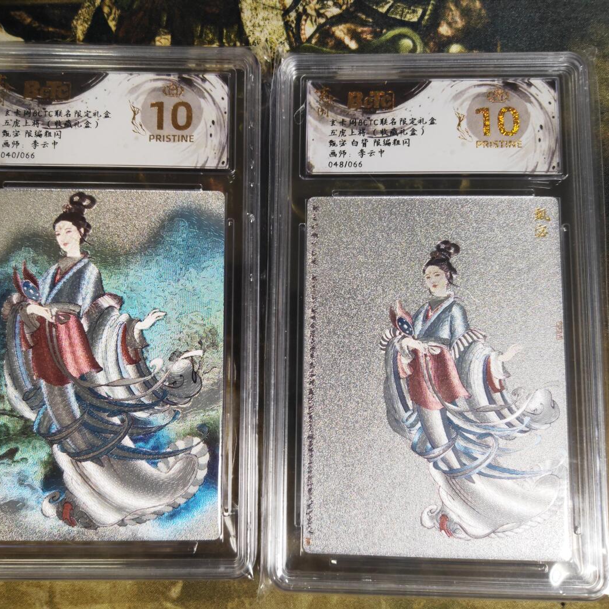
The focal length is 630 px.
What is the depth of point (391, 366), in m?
0.155
